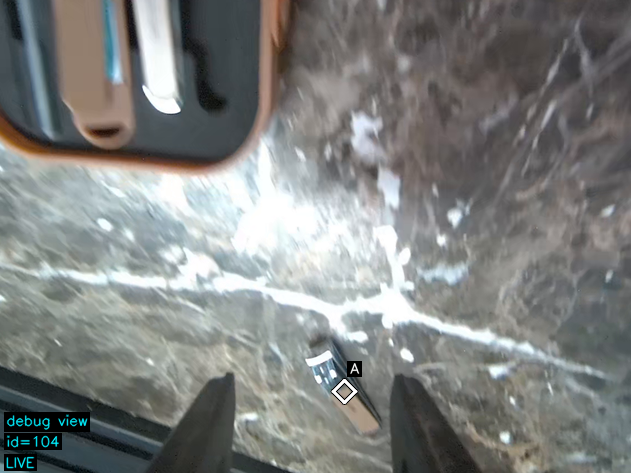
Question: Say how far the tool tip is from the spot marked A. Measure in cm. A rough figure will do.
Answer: approx. 9 cm

